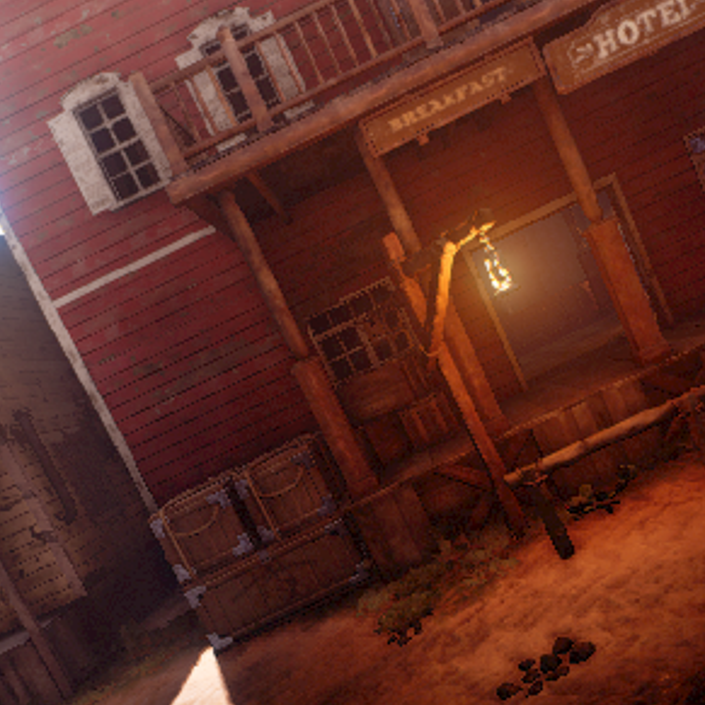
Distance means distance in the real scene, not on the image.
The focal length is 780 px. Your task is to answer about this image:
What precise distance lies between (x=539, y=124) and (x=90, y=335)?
7.13 meters

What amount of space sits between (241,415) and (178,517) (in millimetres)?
2818

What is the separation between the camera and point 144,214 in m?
11.8

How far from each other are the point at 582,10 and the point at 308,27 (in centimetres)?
455

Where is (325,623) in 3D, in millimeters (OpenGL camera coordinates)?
(-280, -2974, -8098)

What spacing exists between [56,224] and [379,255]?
182 inches

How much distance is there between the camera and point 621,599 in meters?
5.29

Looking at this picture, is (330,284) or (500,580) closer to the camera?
(500,580)

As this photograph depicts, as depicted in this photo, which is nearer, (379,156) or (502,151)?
(379,156)

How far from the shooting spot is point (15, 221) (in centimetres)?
1191

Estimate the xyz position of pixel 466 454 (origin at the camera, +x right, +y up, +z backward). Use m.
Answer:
(1.29, -1.18, -8.53)

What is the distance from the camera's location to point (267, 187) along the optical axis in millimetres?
9763

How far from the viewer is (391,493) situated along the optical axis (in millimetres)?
8699

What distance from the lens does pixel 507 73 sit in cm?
828

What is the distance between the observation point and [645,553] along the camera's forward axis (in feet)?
19.5

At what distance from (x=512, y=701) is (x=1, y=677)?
7.91 m

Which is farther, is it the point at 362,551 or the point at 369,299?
the point at 369,299

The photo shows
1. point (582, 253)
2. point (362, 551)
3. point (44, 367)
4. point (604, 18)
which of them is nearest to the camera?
point (604, 18)

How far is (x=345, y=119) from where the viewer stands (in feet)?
27.3

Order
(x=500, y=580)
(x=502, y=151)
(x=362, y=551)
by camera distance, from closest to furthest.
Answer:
(x=500, y=580), (x=362, y=551), (x=502, y=151)

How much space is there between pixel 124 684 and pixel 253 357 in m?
4.83

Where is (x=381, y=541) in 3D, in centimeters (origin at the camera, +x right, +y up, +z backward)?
(35, -222, -870)

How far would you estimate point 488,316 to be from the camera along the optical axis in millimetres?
11472
